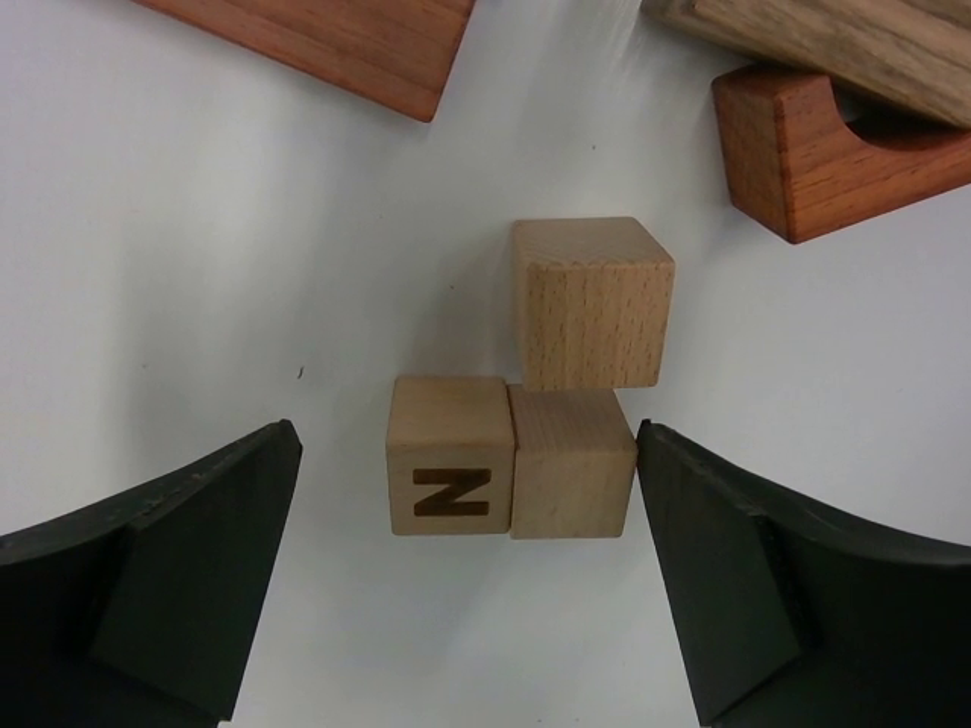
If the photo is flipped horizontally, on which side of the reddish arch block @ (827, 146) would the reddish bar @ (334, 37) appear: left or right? right
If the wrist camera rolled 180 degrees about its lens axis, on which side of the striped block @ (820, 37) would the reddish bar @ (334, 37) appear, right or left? right
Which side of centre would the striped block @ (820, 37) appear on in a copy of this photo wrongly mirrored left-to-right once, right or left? left
